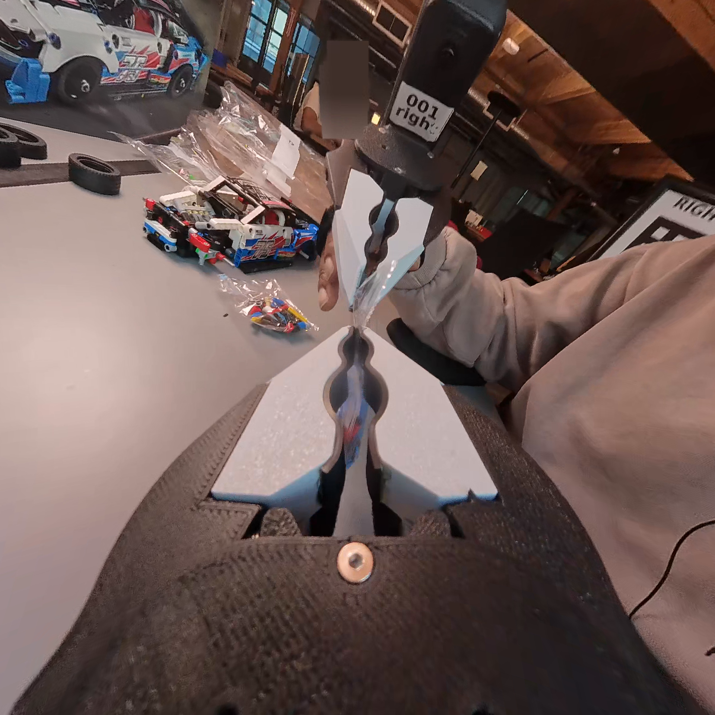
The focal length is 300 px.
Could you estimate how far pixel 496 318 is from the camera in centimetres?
38.7

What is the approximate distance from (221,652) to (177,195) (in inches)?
15.83

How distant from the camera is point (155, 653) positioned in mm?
41

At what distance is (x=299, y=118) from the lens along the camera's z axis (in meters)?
2.339

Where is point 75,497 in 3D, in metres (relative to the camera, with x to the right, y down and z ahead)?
(-0.128, 0.064, 0.136)

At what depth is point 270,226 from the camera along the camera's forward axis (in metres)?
0.379

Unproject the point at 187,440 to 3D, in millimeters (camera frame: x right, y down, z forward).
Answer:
(-102, 50, 180)

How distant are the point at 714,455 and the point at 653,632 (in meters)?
0.130

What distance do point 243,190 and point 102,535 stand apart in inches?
14.46

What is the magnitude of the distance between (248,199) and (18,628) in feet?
1.243

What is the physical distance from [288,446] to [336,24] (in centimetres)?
709.4

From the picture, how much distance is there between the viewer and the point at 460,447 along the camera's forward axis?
7.5cm

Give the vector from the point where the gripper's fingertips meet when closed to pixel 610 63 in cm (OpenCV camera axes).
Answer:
(244.0, -282.8, 274.4)

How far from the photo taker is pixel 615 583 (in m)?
0.230

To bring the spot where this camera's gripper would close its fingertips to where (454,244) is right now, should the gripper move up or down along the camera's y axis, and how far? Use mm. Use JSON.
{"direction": "up", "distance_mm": 113}

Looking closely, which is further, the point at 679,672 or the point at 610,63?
the point at 610,63

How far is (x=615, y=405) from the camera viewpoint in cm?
28.5

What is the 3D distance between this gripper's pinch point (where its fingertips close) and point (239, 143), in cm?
46.8

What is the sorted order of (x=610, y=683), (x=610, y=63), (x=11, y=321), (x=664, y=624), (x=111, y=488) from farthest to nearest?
(x=610, y=63)
(x=664, y=624)
(x=11, y=321)
(x=111, y=488)
(x=610, y=683)

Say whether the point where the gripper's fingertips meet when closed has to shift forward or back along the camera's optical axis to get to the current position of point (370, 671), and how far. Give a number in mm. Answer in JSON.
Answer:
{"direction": "back", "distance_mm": 113}

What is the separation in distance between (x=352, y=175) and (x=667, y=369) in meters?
0.311

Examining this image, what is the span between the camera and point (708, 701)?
0.574 ft

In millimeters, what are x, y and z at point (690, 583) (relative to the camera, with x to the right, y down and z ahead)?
(226, 153, 203)

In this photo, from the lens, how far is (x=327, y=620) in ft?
0.144

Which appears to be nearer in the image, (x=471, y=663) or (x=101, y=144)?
(x=471, y=663)

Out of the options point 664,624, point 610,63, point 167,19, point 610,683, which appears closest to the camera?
point 610,683

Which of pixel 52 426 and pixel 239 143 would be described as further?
pixel 239 143
